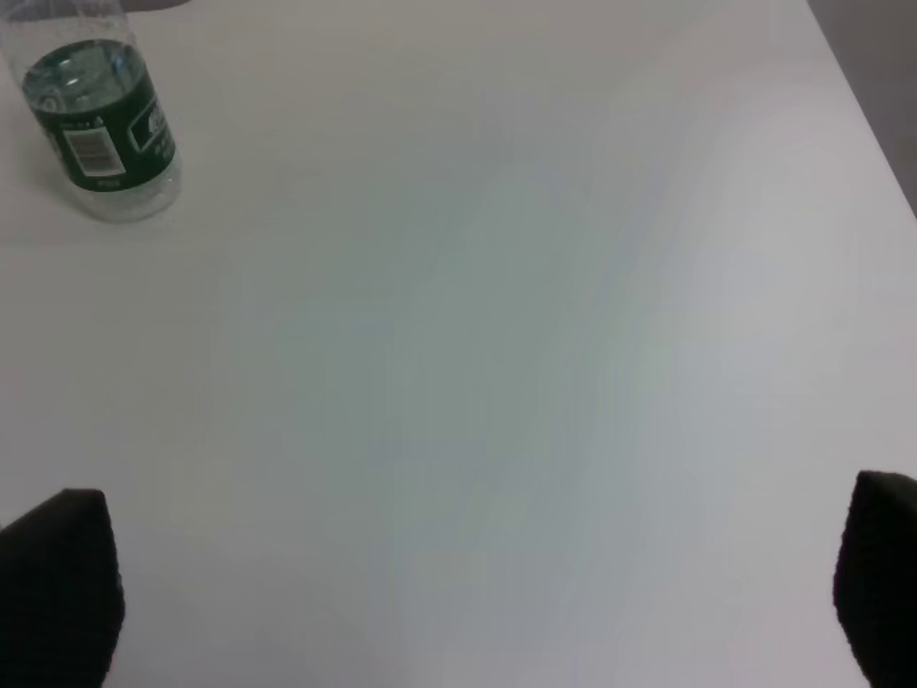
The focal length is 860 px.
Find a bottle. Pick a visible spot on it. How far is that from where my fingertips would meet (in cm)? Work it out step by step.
Where the fingertips would meet: pixel (489, 571), depth ≈ 12.0 cm
Bottle: pixel (78, 68), depth ≈ 38.8 cm
Ahead = object depth − fingertip depth = 38.8 − 12.0 = 26.8 cm
Right of the fingertips ≈ -17.3 cm
Down from the fingertips ≈ -15.6 cm
Distance = √(ahead² + right² + down²) = √(26.8² + (-17.3)² + (-15.6)²) = 35.5 cm
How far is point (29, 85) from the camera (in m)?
0.390
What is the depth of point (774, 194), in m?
0.451
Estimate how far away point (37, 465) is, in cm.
36.3
